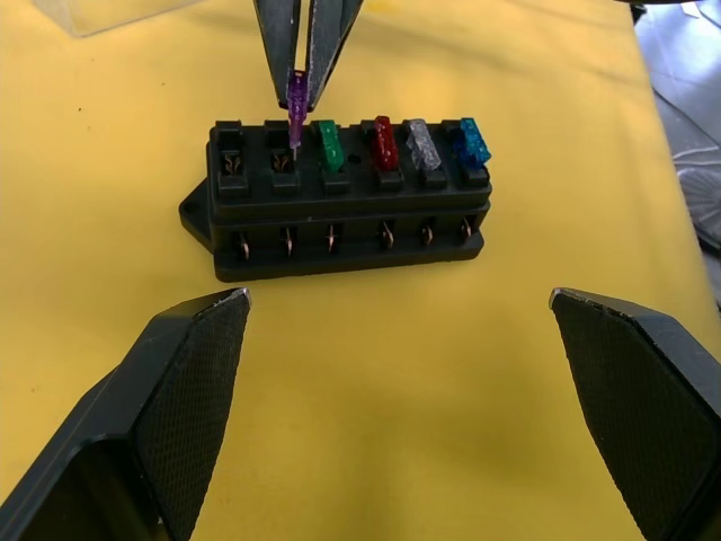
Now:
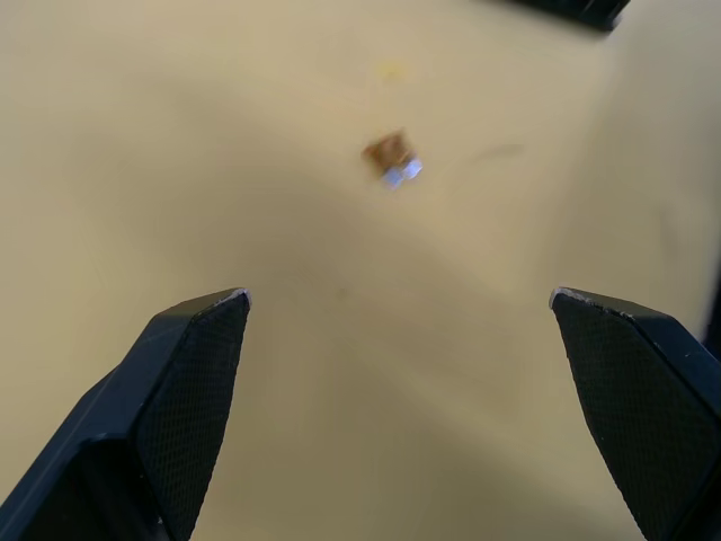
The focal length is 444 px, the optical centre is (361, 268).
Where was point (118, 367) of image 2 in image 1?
on the gripper
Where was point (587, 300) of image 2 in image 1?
on the gripper
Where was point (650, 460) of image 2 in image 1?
on the gripper
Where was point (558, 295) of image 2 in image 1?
on the gripper
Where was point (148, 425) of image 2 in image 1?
on the gripper
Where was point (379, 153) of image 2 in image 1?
out of view
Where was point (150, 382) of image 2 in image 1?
on the gripper
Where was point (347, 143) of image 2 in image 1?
out of view
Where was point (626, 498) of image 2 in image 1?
on the gripper
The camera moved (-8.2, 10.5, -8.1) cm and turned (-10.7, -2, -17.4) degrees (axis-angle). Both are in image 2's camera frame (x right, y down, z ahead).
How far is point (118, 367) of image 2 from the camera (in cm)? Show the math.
Match in image 1: it moves with the camera, so can't triangulate
Depth by eye ≈ 6.4 cm
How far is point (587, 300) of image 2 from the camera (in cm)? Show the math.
Match in image 1: it moves with the camera, so can't triangulate
Depth by eye ≈ 8.6 cm
